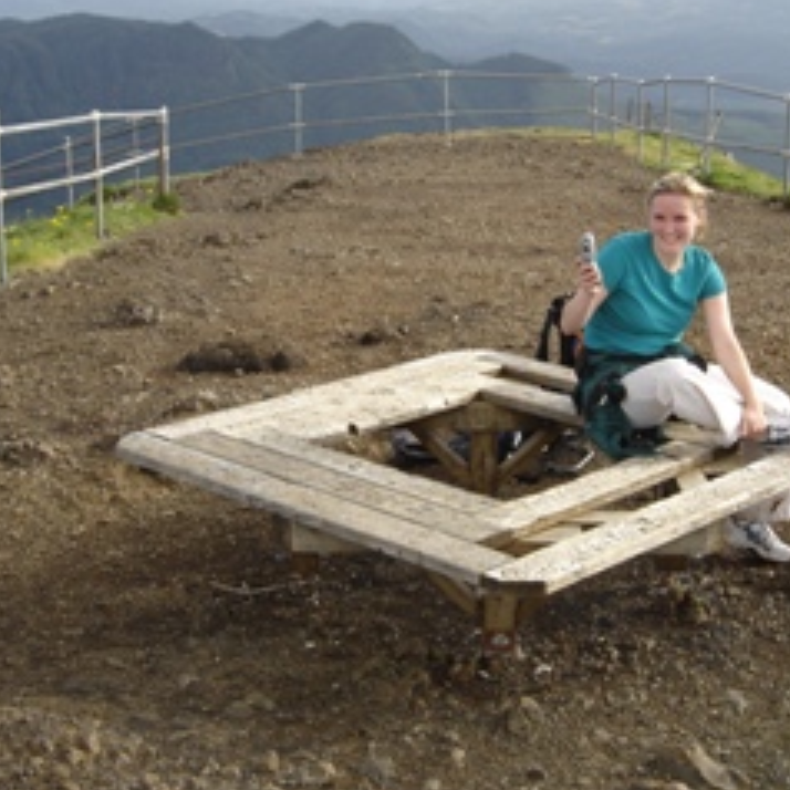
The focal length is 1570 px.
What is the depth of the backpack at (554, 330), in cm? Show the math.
Endpoints: (570, 294), (556, 361)
Actual size ≈ 29.0 cm
Size in pixels = √((570 − 556)² + (361 − 294)²) = 68 px
Depth = focal length × actual size / size in pixels = 1570 × 29.0 / 68 = 669.6 cm
